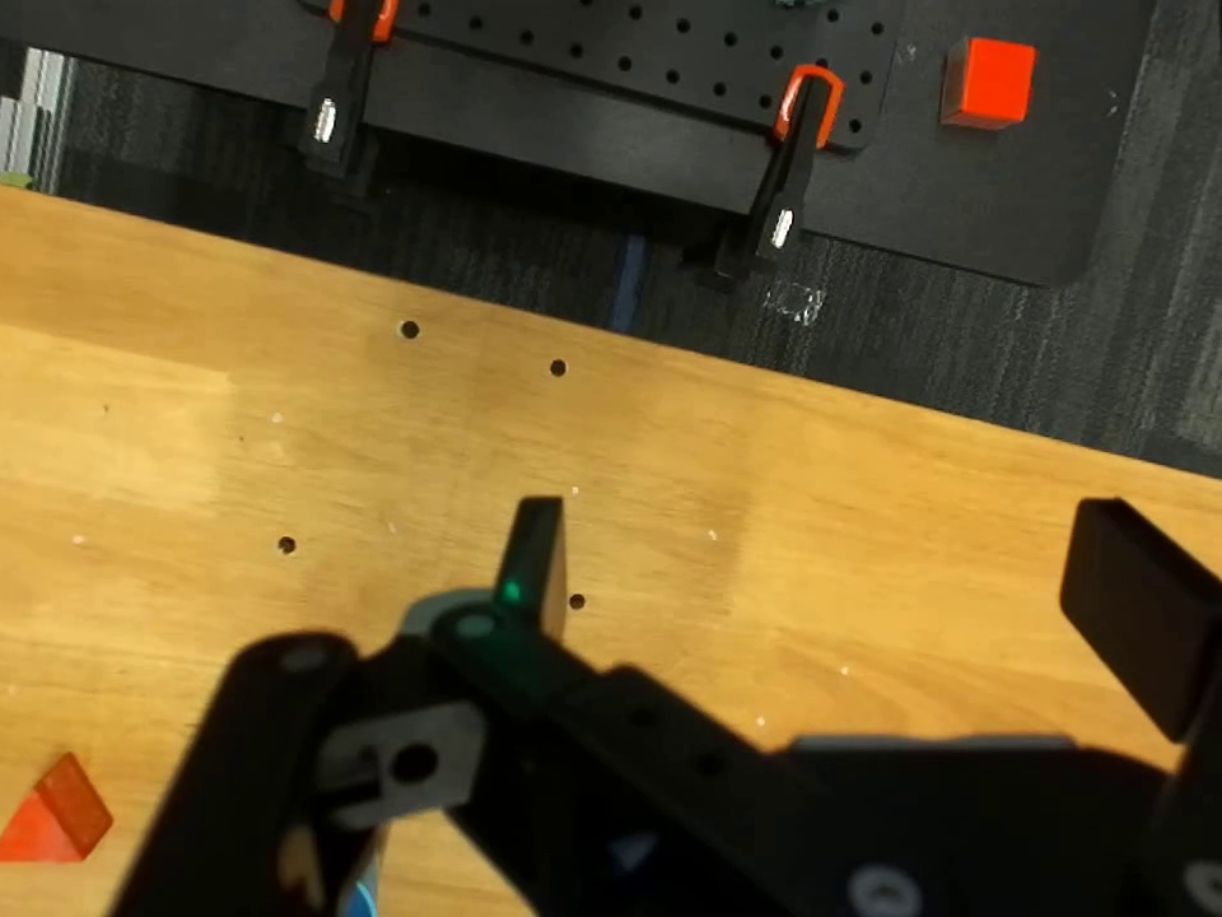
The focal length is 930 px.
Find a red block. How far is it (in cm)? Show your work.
Pixel: (988, 84)
Edges: (945, 78), (1032, 91)
Apparent size = sqrt((1032 - 945)**2 + (91 - 78)**2) = 88 px
True size ~ 4.7 cm
Distance from the camera = focal length * true size / apparent size = 930 * 4.7 / 88 = 49.7 cm
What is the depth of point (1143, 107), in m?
1.344
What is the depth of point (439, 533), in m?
0.517
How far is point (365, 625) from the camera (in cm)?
51.7
